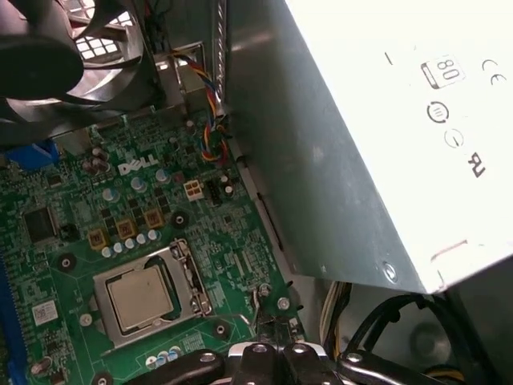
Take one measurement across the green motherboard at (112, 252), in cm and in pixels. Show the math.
Actual span ≈ 16.1 cm
Opposite edges: (10, 284), (256, 209)
Span in the image = √((256 - 10)² + (284 - 209)²) = 257 px
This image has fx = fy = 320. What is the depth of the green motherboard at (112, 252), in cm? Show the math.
Distance from the camera = focal length · actual span / span in the image = 320 · 16.1 / 257 = 20.0 cm
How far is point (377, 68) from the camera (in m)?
0.09
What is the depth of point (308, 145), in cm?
11.2
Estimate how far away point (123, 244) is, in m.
0.20
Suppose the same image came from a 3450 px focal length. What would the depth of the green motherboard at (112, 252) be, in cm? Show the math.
Distance from the camera = focal length · actual span / span in the image = 3450 · 16.1 / 257 = 216.1 cm
